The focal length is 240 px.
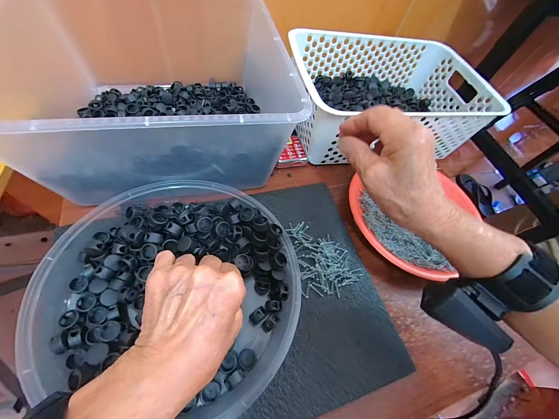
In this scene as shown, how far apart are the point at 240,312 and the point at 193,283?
2.02 inches

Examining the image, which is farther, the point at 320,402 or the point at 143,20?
the point at 143,20

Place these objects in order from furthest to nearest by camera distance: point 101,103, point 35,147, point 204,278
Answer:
point 101,103 > point 35,147 > point 204,278

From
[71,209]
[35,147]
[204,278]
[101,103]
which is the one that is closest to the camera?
[204,278]

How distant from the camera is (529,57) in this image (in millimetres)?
651

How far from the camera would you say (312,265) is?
29.3 cm

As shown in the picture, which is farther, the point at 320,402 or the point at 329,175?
the point at 329,175

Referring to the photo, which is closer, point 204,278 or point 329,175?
point 204,278

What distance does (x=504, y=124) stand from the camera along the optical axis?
1.37 meters

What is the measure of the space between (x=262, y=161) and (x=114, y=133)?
0.489 feet

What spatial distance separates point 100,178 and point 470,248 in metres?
0.36

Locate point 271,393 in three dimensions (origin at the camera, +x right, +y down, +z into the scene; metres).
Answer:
(-0.007, 0.171, 0.225)

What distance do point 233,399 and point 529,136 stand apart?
174.5 cm

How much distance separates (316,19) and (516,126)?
110.8 cm

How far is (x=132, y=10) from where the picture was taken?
1.263ft

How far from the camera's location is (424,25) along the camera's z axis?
57.4 cm

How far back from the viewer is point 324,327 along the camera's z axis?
0.863 ft

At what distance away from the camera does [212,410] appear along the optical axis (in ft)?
0.66

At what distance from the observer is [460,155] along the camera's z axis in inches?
46.31

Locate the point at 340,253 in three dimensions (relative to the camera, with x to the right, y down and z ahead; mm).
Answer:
(77, 56, 308)

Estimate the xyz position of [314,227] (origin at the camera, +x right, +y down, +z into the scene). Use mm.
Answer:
(46, 24, 321)

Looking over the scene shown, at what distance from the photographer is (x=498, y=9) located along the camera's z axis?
1.566 ft

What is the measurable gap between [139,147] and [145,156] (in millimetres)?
14
